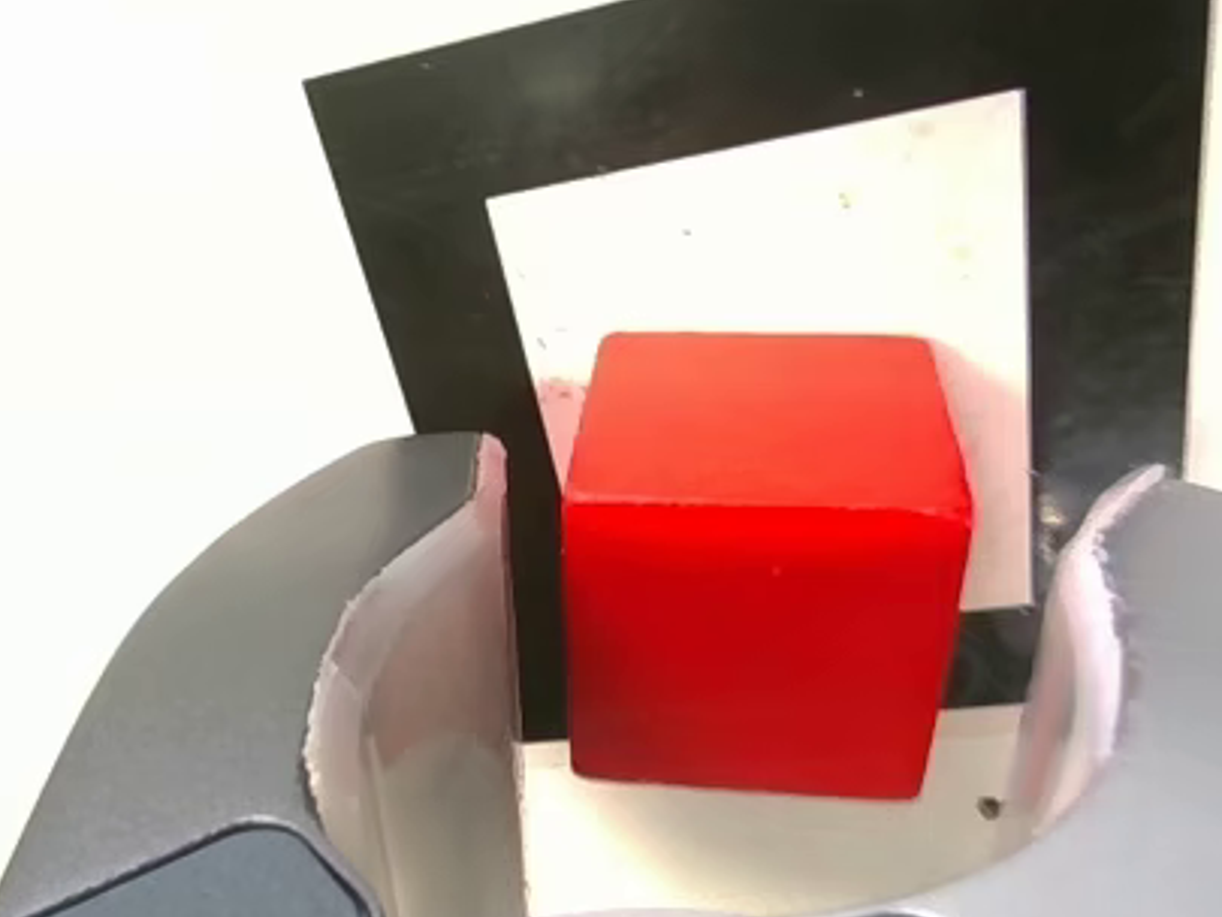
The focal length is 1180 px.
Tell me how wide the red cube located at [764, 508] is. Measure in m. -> 0.039 m
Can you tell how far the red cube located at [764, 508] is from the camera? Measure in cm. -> 11.6 cm
